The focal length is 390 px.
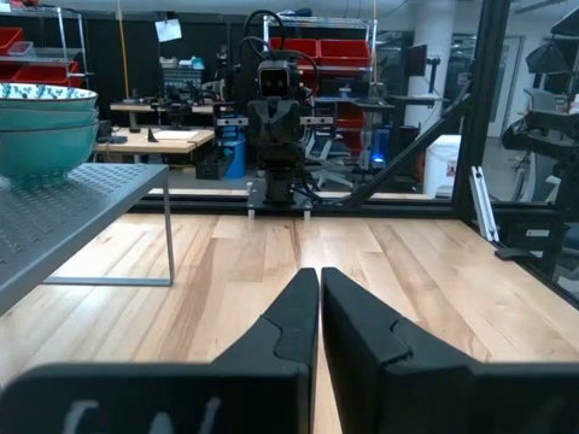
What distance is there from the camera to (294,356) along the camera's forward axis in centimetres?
6.1

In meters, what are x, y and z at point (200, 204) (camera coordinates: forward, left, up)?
(0.786, 0.179, 0.025)

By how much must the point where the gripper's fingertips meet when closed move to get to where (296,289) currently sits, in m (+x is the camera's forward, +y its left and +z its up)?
(-0.021, 0.007, 0.004)

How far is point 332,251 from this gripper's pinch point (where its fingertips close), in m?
0.51

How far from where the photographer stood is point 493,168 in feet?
11.16

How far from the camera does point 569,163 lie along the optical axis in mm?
747

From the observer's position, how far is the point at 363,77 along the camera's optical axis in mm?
4383

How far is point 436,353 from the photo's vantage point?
6.2 cm

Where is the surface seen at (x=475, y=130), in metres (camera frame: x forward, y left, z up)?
(0.725, -0.345, 0.160)

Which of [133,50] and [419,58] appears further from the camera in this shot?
[133,50]

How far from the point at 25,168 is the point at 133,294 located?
206 millimetres

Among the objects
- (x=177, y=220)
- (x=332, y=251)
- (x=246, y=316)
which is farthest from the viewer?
(x=177, y=220)

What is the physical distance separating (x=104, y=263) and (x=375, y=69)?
14.254ft

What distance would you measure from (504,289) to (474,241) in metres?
0.17

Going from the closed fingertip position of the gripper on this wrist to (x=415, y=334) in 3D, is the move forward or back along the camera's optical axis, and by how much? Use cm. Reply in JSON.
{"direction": "back", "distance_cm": 4.1}

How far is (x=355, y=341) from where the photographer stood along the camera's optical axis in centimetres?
7.3

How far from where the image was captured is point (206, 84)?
4394 mm

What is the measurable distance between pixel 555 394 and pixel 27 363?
43.3 centimetres

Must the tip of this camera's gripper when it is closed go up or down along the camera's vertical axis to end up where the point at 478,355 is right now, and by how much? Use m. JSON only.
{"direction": "down", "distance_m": 0.117}

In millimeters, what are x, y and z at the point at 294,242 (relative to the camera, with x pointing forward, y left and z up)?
(647, -9, -43)

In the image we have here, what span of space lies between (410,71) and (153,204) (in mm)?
3977

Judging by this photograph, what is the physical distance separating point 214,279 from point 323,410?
257 mm

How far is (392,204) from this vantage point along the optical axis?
2.638 ft

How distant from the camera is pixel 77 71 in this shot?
14.918 ft

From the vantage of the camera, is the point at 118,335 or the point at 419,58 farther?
the point at 419,58

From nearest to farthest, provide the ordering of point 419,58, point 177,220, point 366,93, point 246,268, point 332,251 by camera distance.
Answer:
point 246,268
point 332,251
point 177,220
point 419,58
point 366,93

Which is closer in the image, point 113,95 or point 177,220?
point 177,220
